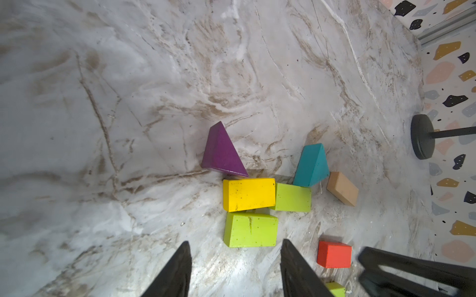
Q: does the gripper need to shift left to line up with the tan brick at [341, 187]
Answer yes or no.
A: no
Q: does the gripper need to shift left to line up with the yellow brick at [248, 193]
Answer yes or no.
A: no
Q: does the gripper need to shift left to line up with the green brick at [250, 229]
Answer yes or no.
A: no
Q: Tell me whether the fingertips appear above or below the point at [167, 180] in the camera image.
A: The fingertips appear below the point at [167, 180] in the camera image.
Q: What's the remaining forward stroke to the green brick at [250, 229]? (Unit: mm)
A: 60 millimetres forward.
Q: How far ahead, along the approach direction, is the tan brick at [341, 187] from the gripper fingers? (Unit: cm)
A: Around 14.2 centimetres to go.
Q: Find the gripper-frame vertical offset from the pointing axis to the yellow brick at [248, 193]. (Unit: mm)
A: Shift 27 millimetres down.
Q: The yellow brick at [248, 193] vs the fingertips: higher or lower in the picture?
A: In the picture, the yellow brick at [248, 193] appears higher than the fingertips.
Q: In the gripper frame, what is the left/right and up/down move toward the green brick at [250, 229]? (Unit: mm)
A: Go 15 millimetres right and 57 millimetres down.
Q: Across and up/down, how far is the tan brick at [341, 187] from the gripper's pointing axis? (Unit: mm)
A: Go 159 millimetres right and 69 millimetres down.
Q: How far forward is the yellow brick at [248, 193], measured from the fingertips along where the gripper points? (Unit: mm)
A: Around 78 millimetres to go.
